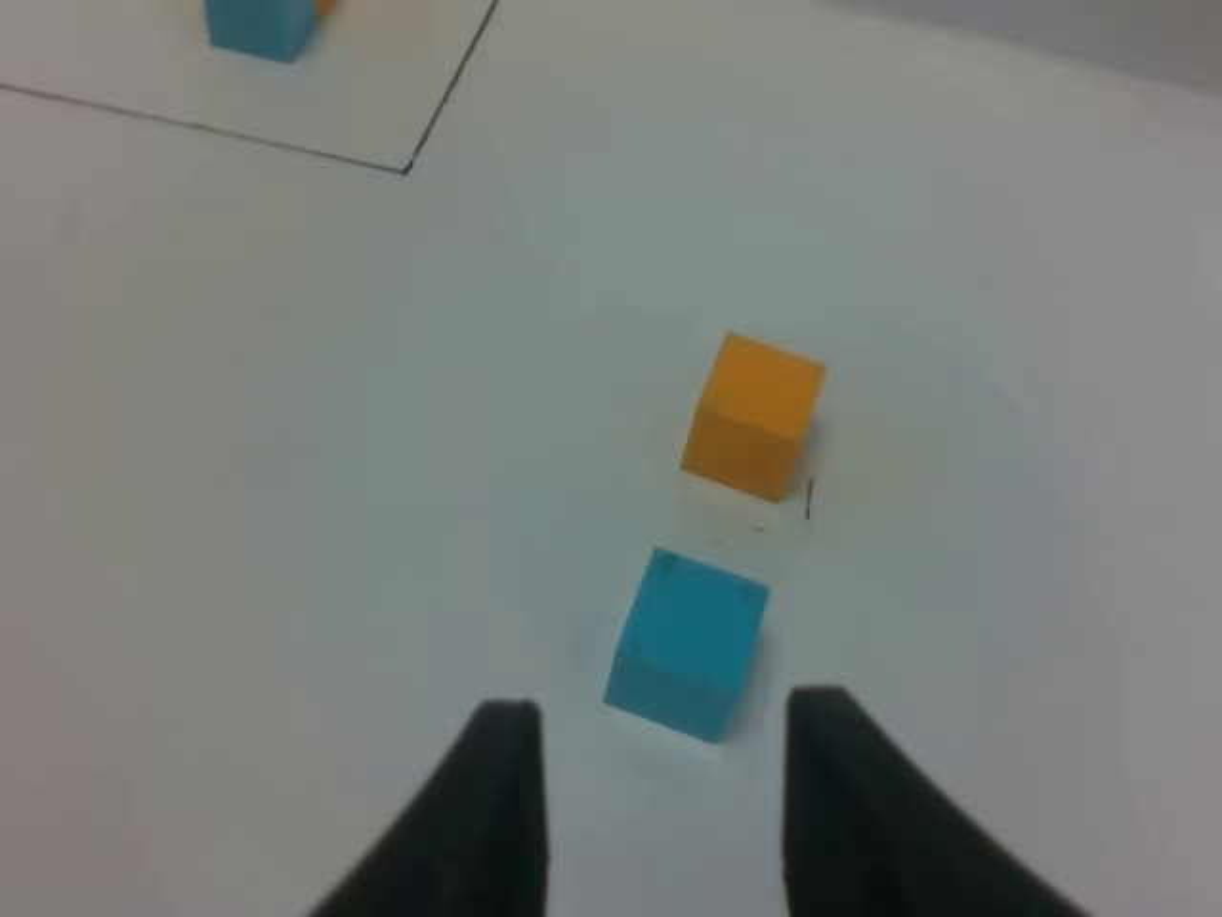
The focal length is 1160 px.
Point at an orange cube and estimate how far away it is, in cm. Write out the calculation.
Position in the image: (755, 413)
Edge pixels: (731, 487), (775, 349)
Size in pixels = √((775 − 731)² + (487 − 349)²) = 145 px
Actual size ≈ 5.5 cm
Distance = focal length × actual size ÷ size in pixels = 1160 × 5.5 ÷ 145 = 44.0 cm
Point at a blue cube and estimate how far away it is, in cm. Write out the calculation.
Position in the image: (688, 640)
Edge pixels: (661, 725), (717, 569)
Size in pixels = √((717 − 661)² + (725 − 569)²) = 166 px
Actual size ≈ 5.4 cm
Distance = focal length × actual size ÷ size in pixels = 1160 × 5.4 ÷ 166 = 37.7 cm
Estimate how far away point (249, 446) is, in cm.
42.9
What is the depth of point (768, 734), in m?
0.386
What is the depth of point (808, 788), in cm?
10.4
